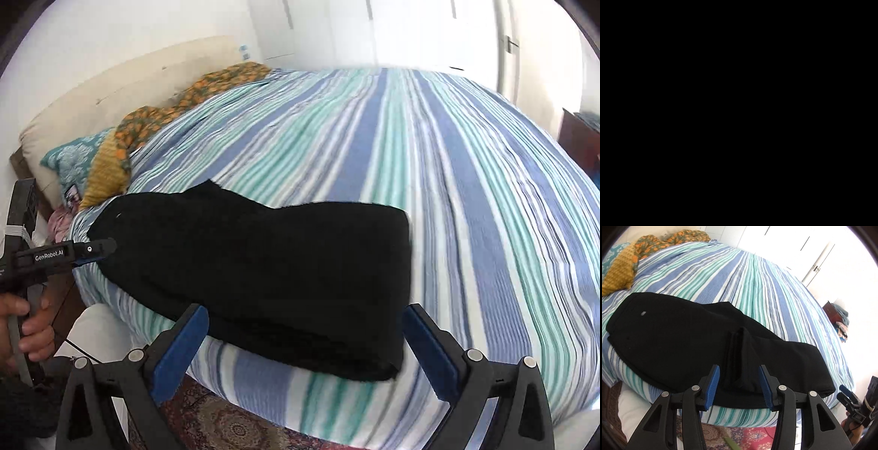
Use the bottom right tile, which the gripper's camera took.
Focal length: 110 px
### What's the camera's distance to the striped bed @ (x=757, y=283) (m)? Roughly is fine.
Roughly 0.48 metres.

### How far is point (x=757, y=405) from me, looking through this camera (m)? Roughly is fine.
Somewhere near 0.16 metres.

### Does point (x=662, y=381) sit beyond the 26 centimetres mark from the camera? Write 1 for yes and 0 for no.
0

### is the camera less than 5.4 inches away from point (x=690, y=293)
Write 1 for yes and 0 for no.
0

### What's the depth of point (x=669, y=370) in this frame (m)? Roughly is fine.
Looks like 0.14 metres.

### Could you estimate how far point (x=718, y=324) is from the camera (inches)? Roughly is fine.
Looks like 9 inches.

